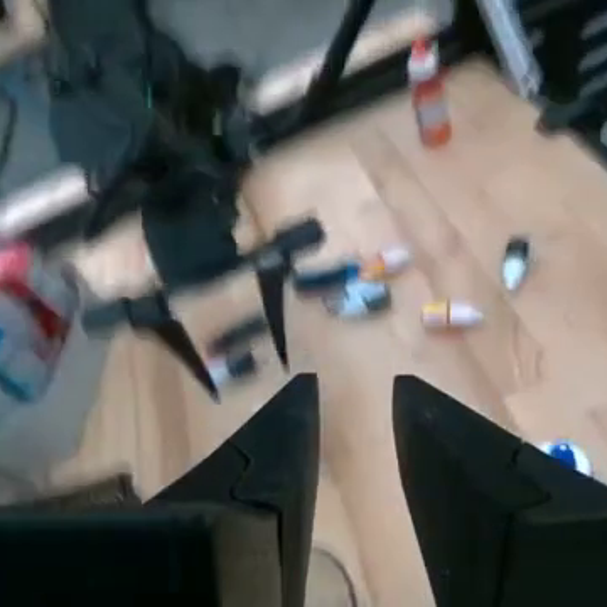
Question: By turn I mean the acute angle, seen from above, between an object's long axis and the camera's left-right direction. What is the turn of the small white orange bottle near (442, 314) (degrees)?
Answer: 9°

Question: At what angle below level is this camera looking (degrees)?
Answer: 47°

